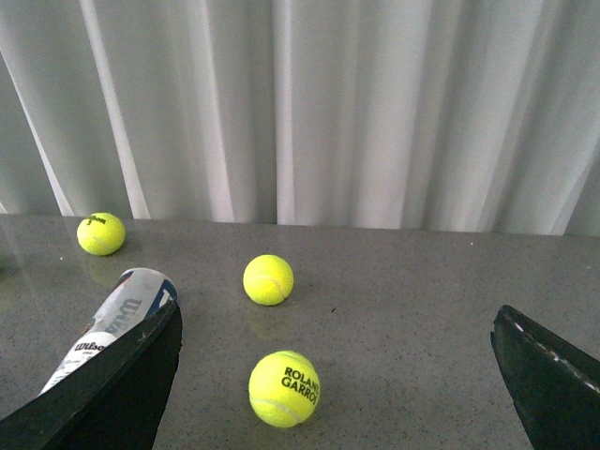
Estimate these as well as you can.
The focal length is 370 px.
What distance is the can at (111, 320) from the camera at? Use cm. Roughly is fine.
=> I'd say 39 centimeters.
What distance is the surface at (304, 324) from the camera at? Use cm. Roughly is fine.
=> I'd say 49 centimeters.
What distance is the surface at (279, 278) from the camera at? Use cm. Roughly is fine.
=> I'd say 49 centimeters.
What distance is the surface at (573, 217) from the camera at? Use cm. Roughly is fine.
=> I'd say 70 centimeters.
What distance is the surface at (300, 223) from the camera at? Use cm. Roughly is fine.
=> I'd say 72 centimeters.
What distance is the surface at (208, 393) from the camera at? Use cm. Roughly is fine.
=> I'd say 39 centimeters.
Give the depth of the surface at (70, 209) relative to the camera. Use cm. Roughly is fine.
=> 72 centimeters.
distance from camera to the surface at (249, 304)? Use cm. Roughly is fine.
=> Roughly 52 centimeters from the viewpoint.
